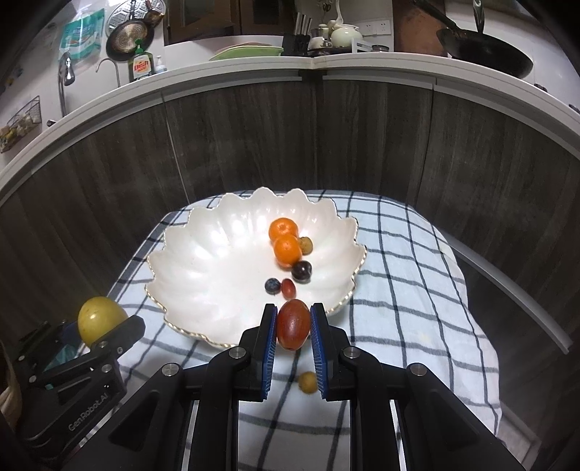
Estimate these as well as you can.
The dark plum @ x=302, y=271 is how far from the camera?
Around 28.8 centimeters.
Find the distance between the dark plum @ x=302, y=271 and the brownish fruit @ x=306, y=245.
Close to 5.3 centimeters.
What distance separates the surface at x=236, y=159 from the camera?
Its depth is about 57.2 centimeters.
How far is the small red fruit @ x=288, y=287 from me, looking through this camera?
I'd estimate 27.4 centimeters.
Find the depth of the brownish fruit @ x=306, y=245.
32.8 centimeters or so.
Give the depth of the red oval fruit @ x=294, y=328 relative to the camera.
11.8 centimeters or so.
